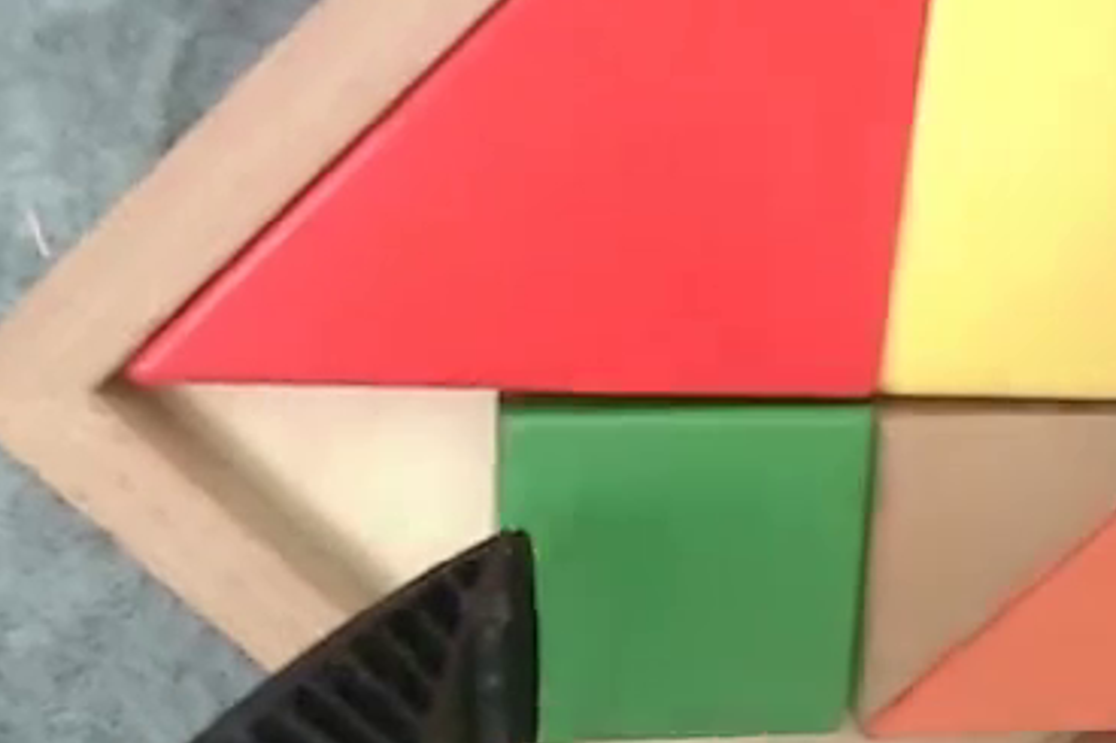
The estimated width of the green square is 1.3 inches.
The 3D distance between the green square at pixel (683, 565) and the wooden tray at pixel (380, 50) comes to 2.3 inches.
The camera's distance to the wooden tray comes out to 4.7 inches.
